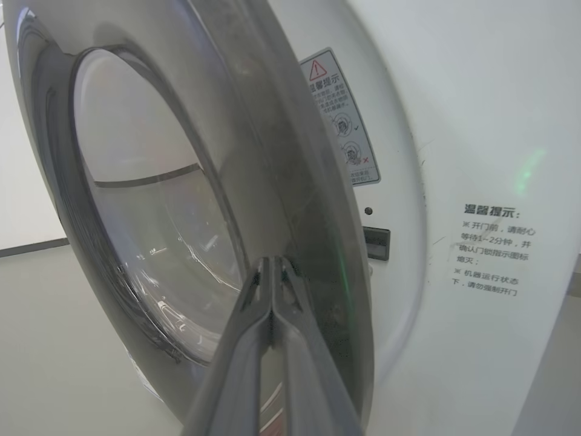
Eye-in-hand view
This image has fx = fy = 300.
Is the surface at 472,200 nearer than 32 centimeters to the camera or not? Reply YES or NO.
YES
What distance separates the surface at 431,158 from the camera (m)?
approx. 0.138 meters
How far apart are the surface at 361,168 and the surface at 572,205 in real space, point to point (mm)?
approx. 91 millimeters
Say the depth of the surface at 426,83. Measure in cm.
approx. 12.9 centimeters
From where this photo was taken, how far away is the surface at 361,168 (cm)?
approx. 17.5 centimeters
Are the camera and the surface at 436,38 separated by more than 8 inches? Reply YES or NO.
NO
